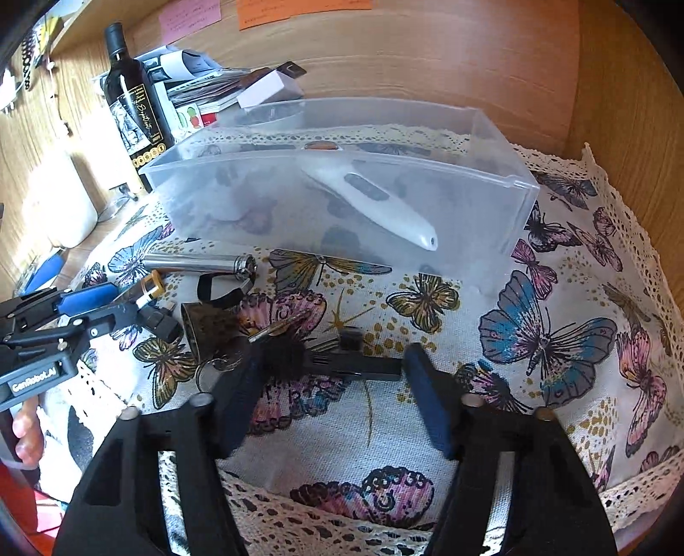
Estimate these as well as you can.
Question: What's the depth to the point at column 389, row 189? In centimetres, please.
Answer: 11.5 cm

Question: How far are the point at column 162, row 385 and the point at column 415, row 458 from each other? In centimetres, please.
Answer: 13.3 cm

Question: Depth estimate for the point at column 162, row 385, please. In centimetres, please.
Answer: 11.6 cm

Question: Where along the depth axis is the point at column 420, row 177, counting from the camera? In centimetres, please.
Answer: 10.4 cm

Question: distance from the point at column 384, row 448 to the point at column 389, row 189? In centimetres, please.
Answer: 11.4 cm

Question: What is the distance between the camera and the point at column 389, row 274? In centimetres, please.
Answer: 15.4 cm

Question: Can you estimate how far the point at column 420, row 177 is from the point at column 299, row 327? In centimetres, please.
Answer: 9.4 cm

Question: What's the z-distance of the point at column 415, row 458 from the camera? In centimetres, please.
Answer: 8.8 cm

